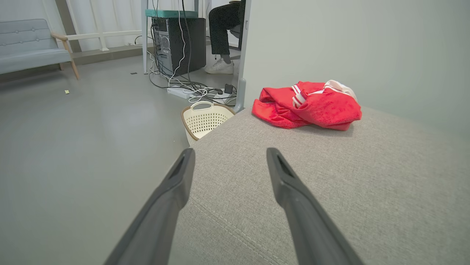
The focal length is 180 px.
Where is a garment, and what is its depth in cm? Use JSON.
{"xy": [320, 104], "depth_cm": 29.6}
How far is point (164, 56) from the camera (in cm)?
148.8
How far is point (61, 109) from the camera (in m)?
1.10
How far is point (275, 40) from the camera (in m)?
0.78
